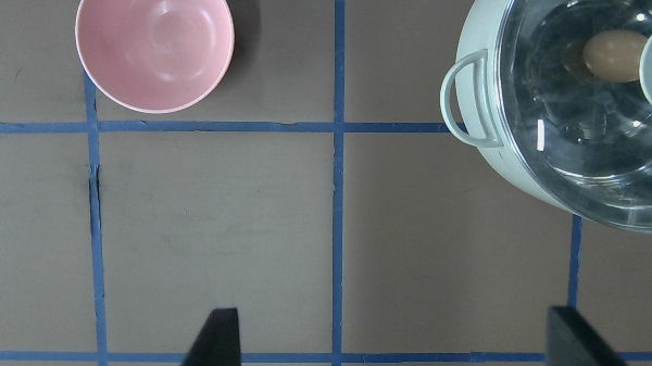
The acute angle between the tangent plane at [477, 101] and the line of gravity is 9°.
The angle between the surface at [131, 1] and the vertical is 37°.
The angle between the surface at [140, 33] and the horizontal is 22°.
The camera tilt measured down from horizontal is 79°.
